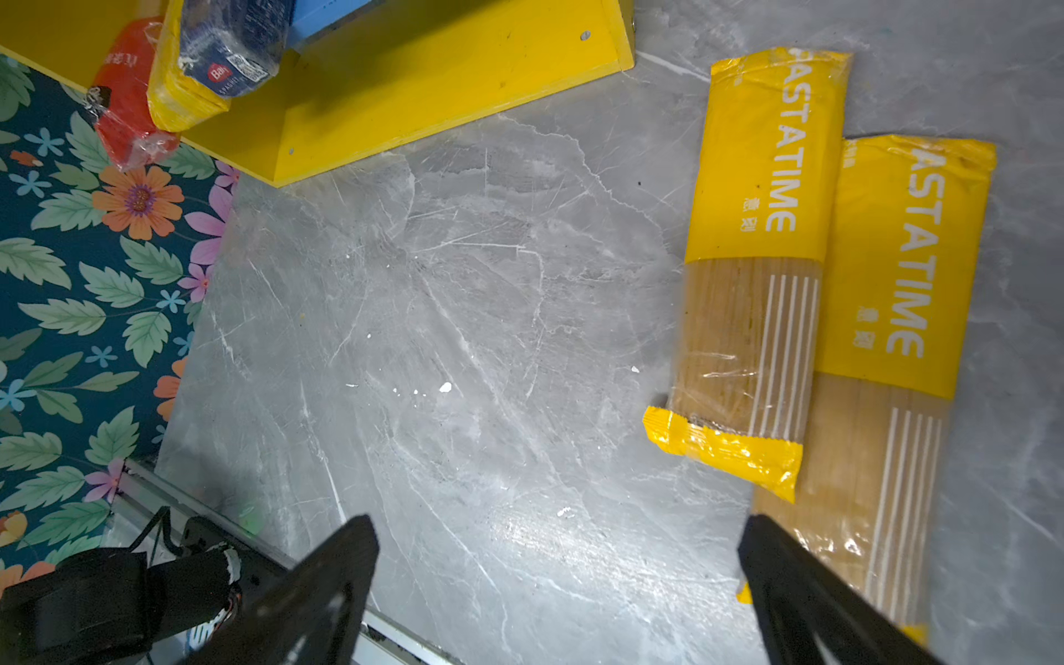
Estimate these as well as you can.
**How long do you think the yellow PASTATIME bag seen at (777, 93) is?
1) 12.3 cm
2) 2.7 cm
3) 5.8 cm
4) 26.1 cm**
4

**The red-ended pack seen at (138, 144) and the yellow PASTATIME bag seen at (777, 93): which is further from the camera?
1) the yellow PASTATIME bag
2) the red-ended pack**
2

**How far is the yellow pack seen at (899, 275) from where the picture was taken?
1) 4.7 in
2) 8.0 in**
2

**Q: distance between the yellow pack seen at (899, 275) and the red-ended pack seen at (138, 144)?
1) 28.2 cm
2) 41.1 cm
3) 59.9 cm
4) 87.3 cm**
3

